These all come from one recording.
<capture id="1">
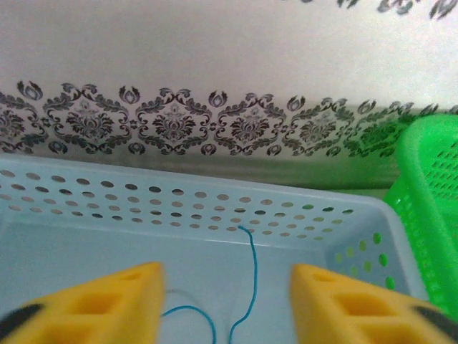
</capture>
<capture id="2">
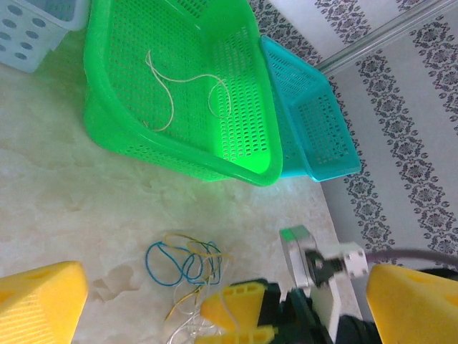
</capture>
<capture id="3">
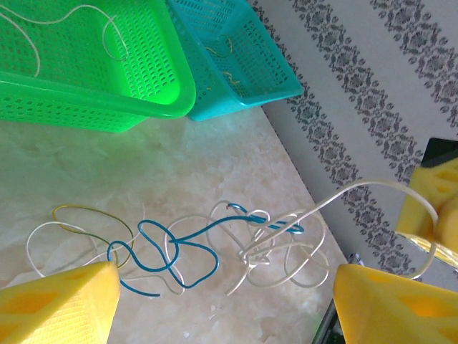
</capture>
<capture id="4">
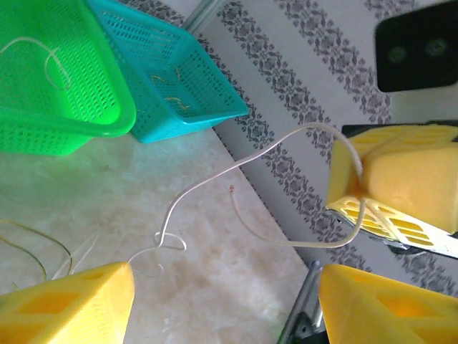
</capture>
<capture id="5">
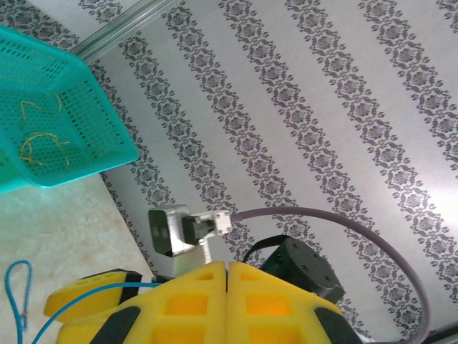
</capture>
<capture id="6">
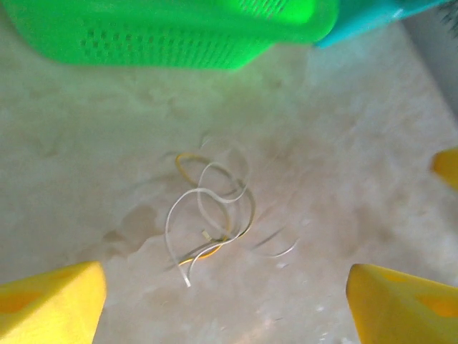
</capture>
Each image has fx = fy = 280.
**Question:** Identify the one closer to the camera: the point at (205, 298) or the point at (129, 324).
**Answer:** The point at (129, 324).

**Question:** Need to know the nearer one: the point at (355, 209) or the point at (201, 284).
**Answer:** The point at (201, 284).

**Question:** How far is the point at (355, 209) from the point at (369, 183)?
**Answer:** 0.047 meters.

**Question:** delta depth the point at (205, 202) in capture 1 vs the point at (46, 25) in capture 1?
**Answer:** 0.049 meters.

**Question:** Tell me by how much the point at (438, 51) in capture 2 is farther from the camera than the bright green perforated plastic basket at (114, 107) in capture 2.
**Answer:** 0.449 meters.

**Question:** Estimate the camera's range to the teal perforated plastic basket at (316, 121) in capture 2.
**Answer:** 0.740 meters.

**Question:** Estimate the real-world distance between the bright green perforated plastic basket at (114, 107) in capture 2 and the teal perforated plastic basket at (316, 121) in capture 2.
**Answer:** 0.629 meters.

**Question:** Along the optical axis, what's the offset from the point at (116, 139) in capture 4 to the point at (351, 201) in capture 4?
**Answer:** -0.337 meters.

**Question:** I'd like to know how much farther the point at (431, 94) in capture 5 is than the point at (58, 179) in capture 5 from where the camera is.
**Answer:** 0.239 meters.

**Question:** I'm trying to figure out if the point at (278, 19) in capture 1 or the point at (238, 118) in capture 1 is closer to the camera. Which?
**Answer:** The point at (278, 19) in capture 1.

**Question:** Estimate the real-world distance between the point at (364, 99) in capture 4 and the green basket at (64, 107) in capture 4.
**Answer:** 0.605 meters.

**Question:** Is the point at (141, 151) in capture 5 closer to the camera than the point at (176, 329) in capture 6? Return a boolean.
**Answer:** False

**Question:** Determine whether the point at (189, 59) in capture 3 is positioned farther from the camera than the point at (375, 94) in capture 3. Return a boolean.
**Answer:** False

